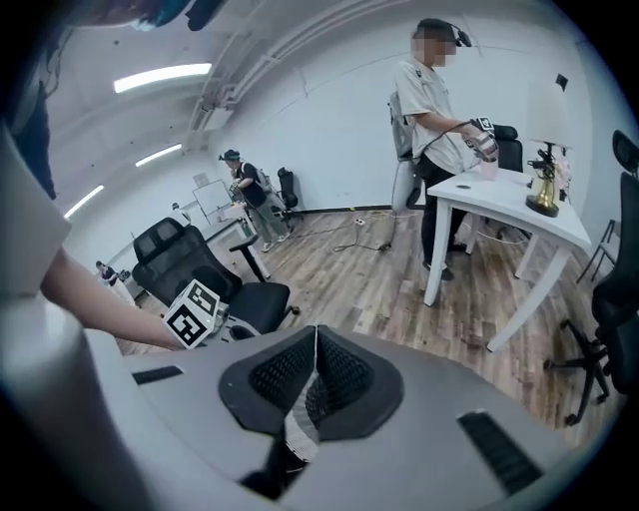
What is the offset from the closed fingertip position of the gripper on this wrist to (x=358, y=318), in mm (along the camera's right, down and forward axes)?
(284, 413, 880)

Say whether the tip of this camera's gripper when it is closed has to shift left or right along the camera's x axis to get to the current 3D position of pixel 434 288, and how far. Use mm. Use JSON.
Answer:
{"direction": "right", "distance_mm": 713}

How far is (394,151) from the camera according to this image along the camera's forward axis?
5.701ft

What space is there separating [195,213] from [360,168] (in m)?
4.83

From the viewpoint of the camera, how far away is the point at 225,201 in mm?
4438

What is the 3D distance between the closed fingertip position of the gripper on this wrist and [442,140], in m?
0.94

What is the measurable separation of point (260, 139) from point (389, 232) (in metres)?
3.27

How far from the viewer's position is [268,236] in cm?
259.3

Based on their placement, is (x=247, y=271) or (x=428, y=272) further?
(x=247, y=271)

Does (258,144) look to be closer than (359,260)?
No

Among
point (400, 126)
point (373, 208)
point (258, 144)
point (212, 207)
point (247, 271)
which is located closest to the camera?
point (400, 126)

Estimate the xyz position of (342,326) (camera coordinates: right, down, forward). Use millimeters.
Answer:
(163, 515, 972)

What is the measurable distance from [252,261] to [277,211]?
1.77 metres

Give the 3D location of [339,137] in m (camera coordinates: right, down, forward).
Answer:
(0.323, -1.802, 2.015)

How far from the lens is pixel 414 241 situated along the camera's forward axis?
147.3 centimetres

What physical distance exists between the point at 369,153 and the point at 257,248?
8.052 ft

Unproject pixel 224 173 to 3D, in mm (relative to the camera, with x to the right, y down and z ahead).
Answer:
(-3080, -2568, 4086)

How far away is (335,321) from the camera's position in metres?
1.02

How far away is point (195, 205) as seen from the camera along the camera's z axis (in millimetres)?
3823

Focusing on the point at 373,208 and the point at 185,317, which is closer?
the point at 185,317

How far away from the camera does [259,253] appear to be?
241.8 centimetres

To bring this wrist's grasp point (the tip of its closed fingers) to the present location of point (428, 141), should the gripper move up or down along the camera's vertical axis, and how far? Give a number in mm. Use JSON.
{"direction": "up", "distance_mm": 611}

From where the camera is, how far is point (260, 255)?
92.38 inches

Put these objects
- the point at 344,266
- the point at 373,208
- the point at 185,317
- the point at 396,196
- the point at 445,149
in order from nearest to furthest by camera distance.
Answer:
the point at 185,317, the point at 445,149, the point at 396,196, the point at 344,266, the point at 373,208

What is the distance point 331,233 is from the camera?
7.264 feet

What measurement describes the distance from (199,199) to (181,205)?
0.59 meters

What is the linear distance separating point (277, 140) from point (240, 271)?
262.0 centimetres
